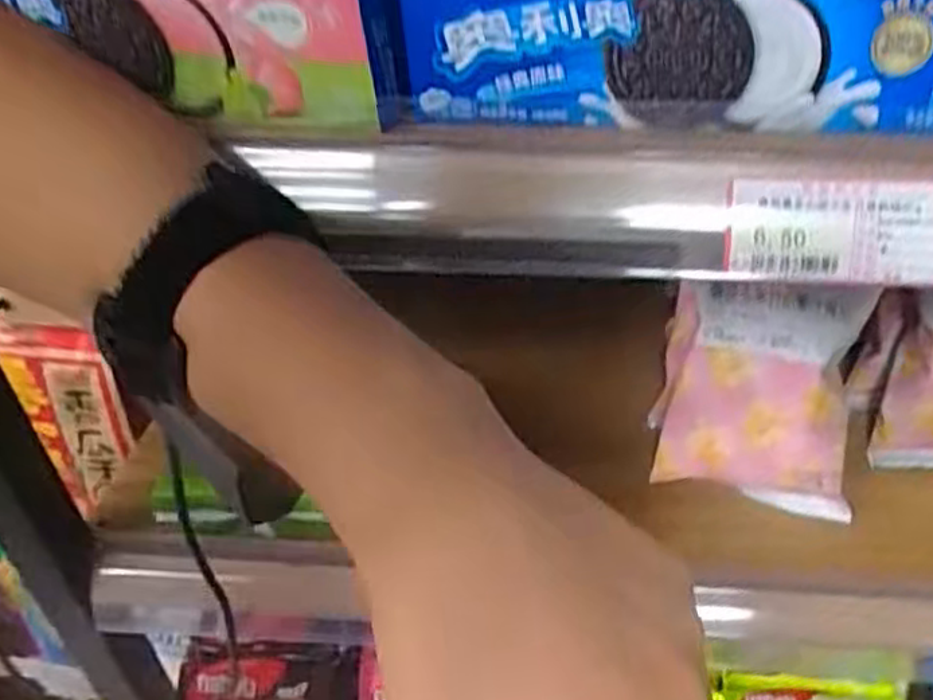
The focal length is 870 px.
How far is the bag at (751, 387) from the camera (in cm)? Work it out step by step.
Opposite edges: (801, 284), (801, 516)
Physical size ≈ 13.2 cm
Apparent size = 516 - 284 = 232 px
Depth = focal length · physical size / apparent size = 870 · 13.2 / 232 = 49.5 cm
